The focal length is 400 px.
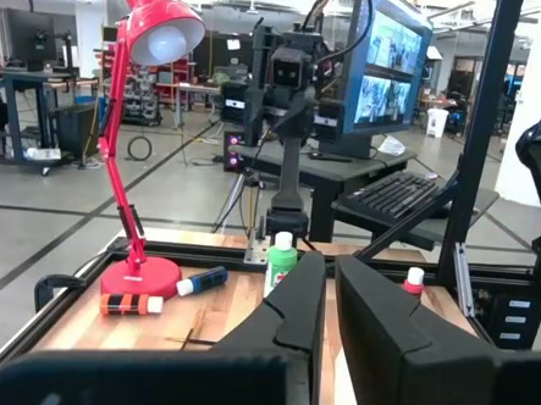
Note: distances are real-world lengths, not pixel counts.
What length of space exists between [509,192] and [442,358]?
3741mm

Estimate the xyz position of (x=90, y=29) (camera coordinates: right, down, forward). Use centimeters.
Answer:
(-171.5, -165.8, 386.4)

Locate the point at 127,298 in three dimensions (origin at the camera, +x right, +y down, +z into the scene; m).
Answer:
(-0.203, 0.137, 0.578)

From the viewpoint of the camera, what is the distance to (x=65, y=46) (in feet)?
12.465

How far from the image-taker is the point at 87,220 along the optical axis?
2.426m

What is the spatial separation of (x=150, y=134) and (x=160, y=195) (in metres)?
1.403

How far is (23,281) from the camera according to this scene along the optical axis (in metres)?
1.901

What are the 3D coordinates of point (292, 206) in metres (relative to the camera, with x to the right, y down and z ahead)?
(0.039, 0.007, 0.685)

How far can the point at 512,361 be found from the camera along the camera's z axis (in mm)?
34

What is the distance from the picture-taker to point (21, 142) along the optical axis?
3.171 meters

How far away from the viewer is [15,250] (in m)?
2.116

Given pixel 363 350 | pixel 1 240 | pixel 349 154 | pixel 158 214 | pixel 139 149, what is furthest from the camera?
pixel 139 149

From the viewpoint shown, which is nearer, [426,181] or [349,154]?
[426,181]

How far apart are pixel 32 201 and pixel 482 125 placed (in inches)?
105.85

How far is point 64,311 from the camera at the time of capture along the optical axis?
0.582m

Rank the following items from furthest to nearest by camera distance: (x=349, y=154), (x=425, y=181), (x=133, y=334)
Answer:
1. (x=349, y=154)
2. (x=425, y=181)
3. (x=133, y=334)

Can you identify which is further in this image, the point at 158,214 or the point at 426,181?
the point at 158,214

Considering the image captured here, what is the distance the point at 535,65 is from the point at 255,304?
3487 millimetres

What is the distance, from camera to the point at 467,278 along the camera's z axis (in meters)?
0.681

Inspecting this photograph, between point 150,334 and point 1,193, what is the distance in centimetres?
263.9

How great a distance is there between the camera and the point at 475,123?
0.654 m

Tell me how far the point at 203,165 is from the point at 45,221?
1.317 meters

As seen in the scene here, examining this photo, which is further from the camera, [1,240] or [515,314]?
[1,240]
